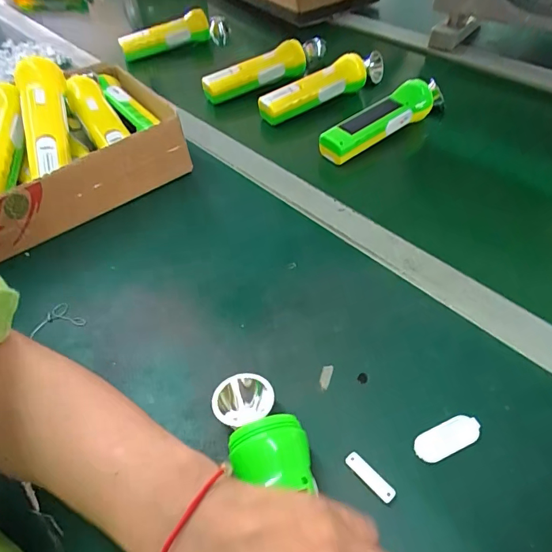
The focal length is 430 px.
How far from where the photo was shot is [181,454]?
0.22m

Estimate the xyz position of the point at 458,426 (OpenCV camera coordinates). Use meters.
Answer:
(0.135, 0.111, 0.314)

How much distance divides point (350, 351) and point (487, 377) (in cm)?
10.9

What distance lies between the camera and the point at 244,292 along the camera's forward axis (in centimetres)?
40.7

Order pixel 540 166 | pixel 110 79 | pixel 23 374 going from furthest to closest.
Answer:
1. pixel 540 166
2. pixel 110 79
3. pixel 23 374

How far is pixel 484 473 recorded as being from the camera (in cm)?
29.4

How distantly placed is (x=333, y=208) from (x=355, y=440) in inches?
10.50

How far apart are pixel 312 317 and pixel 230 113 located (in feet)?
1.60

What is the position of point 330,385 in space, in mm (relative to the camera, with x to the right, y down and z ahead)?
(44, 89, 344)

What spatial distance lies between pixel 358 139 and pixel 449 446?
0.38m

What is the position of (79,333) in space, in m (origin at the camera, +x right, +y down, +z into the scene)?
(-0.184, 0.054, 0.398)

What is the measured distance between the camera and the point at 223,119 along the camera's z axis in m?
0.74

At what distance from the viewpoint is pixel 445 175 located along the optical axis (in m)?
0.71

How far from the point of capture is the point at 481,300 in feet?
1.26

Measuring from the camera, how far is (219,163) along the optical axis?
1.839 ft

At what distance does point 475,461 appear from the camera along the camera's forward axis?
30.0cm

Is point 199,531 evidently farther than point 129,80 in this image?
No

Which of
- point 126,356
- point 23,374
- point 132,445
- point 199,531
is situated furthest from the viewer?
point 126,356

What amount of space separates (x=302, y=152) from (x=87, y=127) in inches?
12.74

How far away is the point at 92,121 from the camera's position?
0.56 meters

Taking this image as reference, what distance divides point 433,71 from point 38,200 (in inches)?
28.12

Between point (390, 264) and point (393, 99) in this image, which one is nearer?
point (390, 264)

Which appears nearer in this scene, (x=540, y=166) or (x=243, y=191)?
(x=243, y=191)
